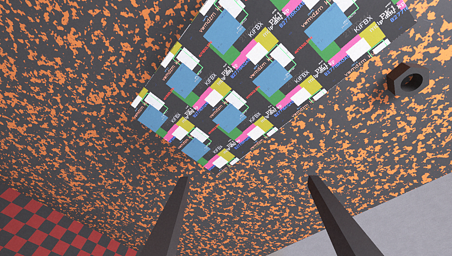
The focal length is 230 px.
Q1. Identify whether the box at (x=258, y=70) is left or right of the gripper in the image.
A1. Easy: right.

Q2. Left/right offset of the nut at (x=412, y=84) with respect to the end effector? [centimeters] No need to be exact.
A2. About 24 cm right.

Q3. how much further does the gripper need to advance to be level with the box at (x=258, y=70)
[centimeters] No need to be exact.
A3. Roughly 13 cm ahead of the tips.

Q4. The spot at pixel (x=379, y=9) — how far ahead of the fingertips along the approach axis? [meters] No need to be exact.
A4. The spot at pixel (x=379, y=9) is 0.11 m ahead.

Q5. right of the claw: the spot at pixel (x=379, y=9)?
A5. yes

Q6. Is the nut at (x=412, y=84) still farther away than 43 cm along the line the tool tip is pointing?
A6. no

